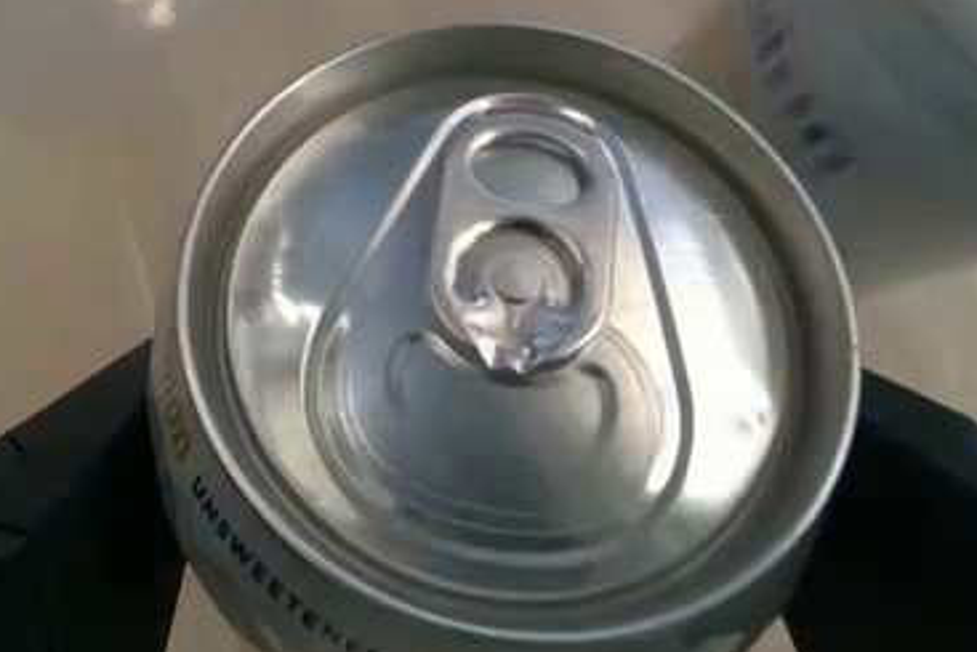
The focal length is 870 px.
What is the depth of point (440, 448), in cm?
6.9
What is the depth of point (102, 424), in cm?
7.6
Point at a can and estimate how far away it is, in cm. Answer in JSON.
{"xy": [507, 373], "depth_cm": 7.0}
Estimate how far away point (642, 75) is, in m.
0.087
